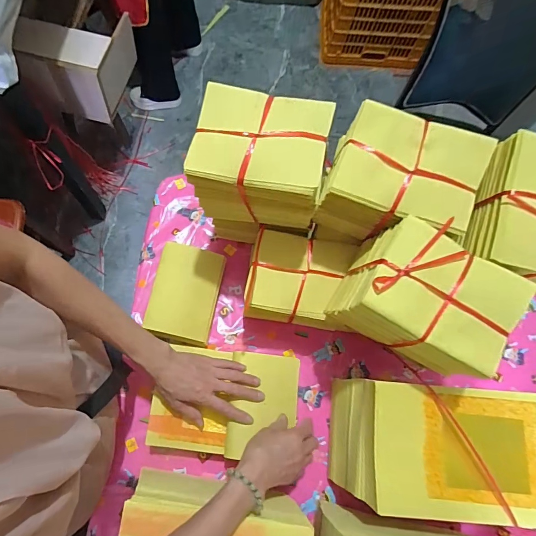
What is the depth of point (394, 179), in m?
0.405
